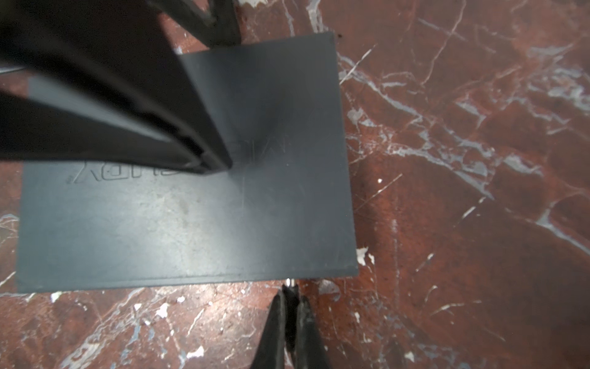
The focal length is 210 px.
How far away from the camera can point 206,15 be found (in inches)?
3.82

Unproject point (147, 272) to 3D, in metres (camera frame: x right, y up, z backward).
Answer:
(-0.063, -0.035, -0.087)

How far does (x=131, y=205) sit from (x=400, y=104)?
5.62 inches

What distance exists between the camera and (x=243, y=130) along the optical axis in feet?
0.30

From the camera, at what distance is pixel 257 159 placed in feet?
0.30

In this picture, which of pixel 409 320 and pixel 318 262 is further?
pixel 409 320

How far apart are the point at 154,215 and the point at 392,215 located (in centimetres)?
11.5

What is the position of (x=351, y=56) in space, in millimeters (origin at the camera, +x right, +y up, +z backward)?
(32, 69, -122)

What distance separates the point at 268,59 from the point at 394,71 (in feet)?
0.23

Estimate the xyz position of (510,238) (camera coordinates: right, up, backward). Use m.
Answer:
(0.107, -0.025, -0.107)

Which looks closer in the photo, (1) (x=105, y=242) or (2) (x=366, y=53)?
(1) (x=105, y=242)

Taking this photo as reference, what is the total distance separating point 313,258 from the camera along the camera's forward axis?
0.09 metres

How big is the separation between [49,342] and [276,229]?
15.4cm

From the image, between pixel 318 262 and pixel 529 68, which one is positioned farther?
pixel 529 68

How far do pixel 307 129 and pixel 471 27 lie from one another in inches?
4.40

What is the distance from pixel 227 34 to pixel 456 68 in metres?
0.12

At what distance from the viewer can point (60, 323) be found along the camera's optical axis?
116mm

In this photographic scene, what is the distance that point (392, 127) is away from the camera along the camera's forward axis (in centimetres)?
11.6

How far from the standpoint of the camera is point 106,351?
0.11 m

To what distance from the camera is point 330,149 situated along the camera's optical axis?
0.299ft

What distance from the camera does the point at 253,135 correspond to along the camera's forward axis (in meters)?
0.09
